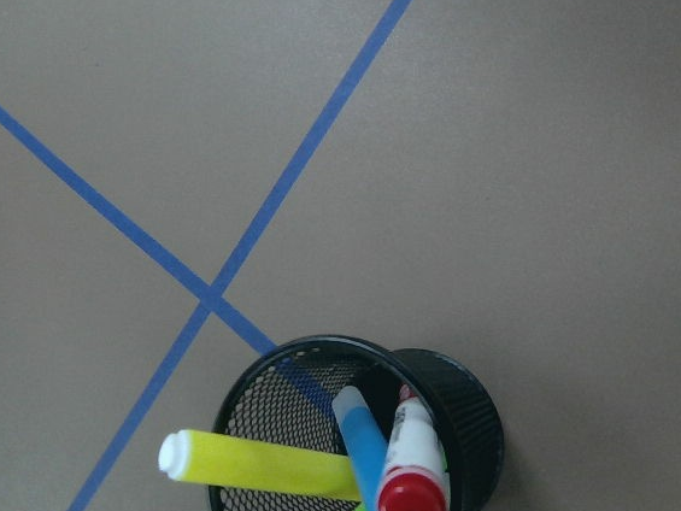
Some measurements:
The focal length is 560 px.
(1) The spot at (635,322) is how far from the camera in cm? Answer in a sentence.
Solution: Measured from the camera, the spot at (635,322) is 23 cm away.
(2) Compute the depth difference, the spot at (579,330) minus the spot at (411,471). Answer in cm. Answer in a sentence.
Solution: The additional distance from the camera to the spot at (579,330), beyond the spot at (411,471), is 11 cm.
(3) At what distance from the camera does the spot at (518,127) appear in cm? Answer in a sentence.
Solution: From where the picture was taken, the spot at (518,127) is about 26 cm away.
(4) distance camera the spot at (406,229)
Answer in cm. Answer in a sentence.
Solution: The spot at (406,229) lies at roughly 28 cm from the camera.
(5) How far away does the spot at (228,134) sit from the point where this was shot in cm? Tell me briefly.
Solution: The scene depth at the spot at (228,134) is 34 cm.
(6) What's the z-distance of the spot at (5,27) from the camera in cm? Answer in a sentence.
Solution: Along the camera's viewing axis, the spot at (5,27) is 44 cm out.
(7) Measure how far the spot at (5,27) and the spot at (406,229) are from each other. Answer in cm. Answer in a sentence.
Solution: distance from the spot at (5,27) to the spot at (406,229) is roughly 38 cm
